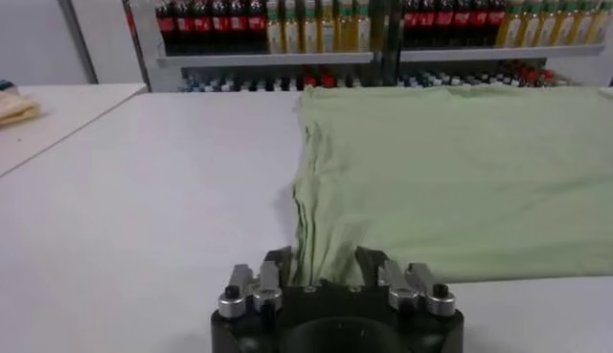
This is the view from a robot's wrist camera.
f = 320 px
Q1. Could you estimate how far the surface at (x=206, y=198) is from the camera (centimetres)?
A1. About 29.6 centimetres.

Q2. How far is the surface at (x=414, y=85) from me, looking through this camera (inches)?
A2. About 56.1 inches.

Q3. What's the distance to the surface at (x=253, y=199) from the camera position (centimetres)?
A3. About 29.4 centimetres.

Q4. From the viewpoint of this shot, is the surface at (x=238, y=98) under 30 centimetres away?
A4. No.

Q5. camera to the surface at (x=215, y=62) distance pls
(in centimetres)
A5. About 124.9 centimetres.

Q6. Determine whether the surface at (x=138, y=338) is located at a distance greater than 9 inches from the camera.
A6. No.

